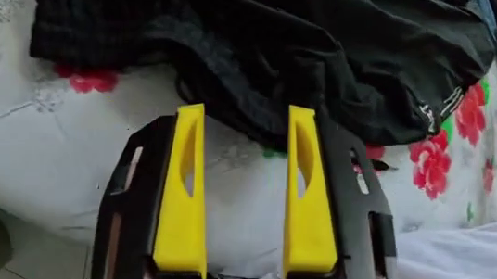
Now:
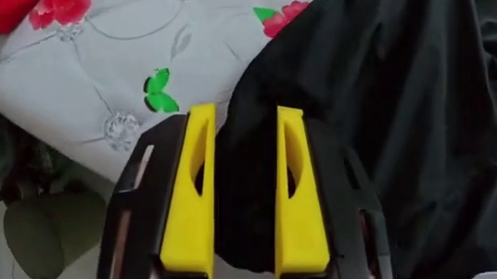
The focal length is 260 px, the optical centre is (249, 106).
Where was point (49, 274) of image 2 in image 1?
out of view
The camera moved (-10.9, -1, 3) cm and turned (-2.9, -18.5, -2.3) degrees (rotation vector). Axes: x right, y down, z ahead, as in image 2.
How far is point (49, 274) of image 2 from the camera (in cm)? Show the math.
Match in image 1: out of view, so can't triangulate
Estimated depth ≈ 51.2 cm
